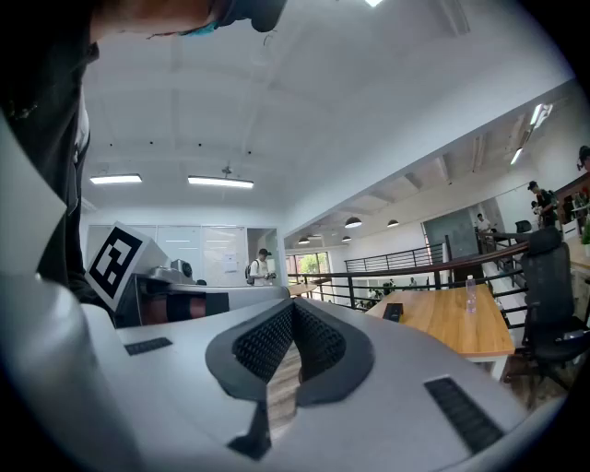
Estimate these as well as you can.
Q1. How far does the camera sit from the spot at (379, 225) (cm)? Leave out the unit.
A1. 678.9

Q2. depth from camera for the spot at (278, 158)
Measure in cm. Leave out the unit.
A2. 303.9

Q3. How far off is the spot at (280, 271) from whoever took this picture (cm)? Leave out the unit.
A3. 368.9

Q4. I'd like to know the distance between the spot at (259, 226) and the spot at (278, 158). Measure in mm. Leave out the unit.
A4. 1820

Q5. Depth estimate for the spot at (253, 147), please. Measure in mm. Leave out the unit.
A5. 2633

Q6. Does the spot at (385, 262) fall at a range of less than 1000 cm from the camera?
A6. yes

